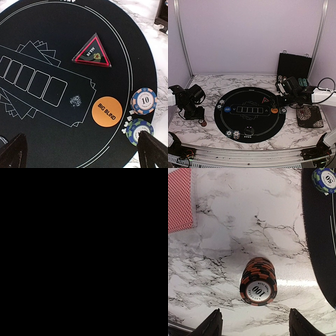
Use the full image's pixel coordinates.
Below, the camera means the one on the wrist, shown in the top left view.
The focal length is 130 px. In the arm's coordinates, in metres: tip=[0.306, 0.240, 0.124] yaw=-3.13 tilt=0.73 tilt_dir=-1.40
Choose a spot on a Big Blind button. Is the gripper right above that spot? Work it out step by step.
Big Blind button: pixel (107, 111)
Spot straight below the gripper: (92, 126)
Gap right in the picture ≈ 0.024 m
Gap up in the picture ≈ 0.023 m
Picture right, in the arm's axes = (cos(yaw), sin(yaw)) = (cos(-3.13), sin(-3.13)) = (-1.000, -0.012)
Picture up, in the arm's axes = (-sin(yaw), cos(yaw)) = (0.012, -1.000)
Move = gap right · picture right + gap up · picture up = 0.024 · (-1.000, -0.012) + 0.023 · (0.012, -1.000) = (-0.024, -0.023) m
Target = tip + move = (0.306, 0.240) + (-0.024, -0.023) = (0.282, 0.217) m
Length of the move = √((-0.024)² + (-0.023)²) = 0.033 m
Lined up (within 0.02 m)? 0.033 ≥ 0.02, so no
